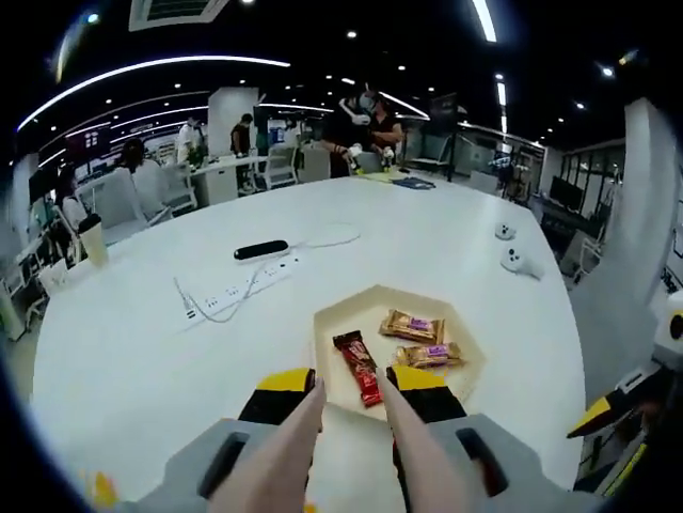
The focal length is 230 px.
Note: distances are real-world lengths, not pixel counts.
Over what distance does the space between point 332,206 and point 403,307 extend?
53.4 cm

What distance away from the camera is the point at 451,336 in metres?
0.27

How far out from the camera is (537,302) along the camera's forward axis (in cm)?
34.9

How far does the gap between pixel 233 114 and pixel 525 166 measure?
21.919 feet

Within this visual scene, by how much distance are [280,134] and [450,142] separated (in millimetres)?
3932

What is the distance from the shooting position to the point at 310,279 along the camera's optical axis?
15.41 inches

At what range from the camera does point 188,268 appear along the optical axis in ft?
1.28

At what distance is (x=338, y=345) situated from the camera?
0.827 ft

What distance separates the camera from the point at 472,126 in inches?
155.39

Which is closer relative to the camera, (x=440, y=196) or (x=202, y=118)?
(x=440, y=196)

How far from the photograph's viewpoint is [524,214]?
107.1 centimetres

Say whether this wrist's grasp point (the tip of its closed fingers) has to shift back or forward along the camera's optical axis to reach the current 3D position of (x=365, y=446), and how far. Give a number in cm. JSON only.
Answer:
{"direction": "forward", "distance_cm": 3.6}

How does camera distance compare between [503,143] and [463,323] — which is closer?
[463,323]

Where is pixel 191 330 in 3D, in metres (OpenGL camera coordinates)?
(-0.223, -0.098, -0.258)

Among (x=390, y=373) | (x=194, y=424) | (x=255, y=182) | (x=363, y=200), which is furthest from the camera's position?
(x=255, y=182)

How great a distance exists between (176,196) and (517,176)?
6007 mm

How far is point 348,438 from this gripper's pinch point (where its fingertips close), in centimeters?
12.5

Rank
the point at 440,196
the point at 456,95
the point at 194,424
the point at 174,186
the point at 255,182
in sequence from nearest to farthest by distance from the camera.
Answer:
the point at 194,424 → the point at 440,196 → the point at 456,95 → the point at 174,186 → the point at 255,182

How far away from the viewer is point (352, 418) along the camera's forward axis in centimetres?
18.7

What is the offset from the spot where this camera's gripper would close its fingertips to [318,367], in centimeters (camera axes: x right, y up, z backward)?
(-2.6, -5.5, -8.6)

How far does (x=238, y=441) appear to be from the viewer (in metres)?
0.05

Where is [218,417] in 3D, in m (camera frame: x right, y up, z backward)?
(-0.133, -0.160, -0.164)

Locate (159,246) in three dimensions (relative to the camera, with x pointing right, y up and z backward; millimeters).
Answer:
(-519, 45, -465)

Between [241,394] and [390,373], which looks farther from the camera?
[241,394]

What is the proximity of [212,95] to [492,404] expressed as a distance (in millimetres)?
6102

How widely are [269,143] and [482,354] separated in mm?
4183

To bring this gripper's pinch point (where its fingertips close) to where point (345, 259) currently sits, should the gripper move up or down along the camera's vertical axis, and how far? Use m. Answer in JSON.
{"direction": "up", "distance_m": 0.057}
